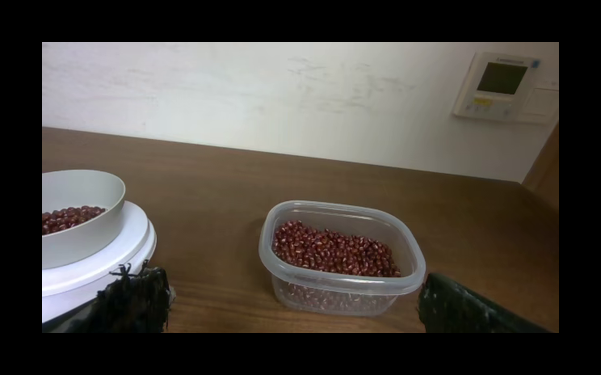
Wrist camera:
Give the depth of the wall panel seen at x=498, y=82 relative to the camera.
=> 52.4 centimetres
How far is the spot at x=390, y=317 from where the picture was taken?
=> 27.9 centimetres
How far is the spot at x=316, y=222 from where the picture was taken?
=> 31.9 centimetres
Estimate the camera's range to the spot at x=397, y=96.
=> 55.5 centimetres
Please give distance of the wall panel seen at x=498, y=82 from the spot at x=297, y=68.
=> 40.8 centimetres
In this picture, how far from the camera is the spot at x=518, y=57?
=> 50.3 centimetres
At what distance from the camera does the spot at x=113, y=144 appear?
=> 56.1 centimetres
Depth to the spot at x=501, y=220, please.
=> 47.9 centimetres
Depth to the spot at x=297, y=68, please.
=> 53.4 centimetres
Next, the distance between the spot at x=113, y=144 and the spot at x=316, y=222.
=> 50.5 centimetres
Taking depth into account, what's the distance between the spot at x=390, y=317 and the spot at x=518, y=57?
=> 55.6 centimetres
